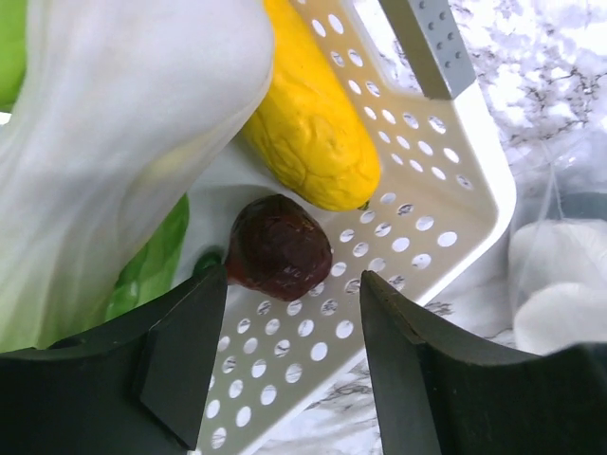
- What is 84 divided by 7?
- 12
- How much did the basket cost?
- I can't tell the basket's price from a photo.
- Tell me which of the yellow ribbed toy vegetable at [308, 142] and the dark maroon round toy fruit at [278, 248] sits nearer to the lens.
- The nearer one is the yellow ribbed toy vegetable.
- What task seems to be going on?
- Picking or placing produce-like items in a basket
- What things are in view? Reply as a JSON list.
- ["white perforated basket", "yellow elongated item", "dark maroon round item", "green items", "whitish translucent item", "black gripper fingers", "speckled surface"]
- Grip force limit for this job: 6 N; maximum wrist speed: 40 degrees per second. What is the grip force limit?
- 6 N
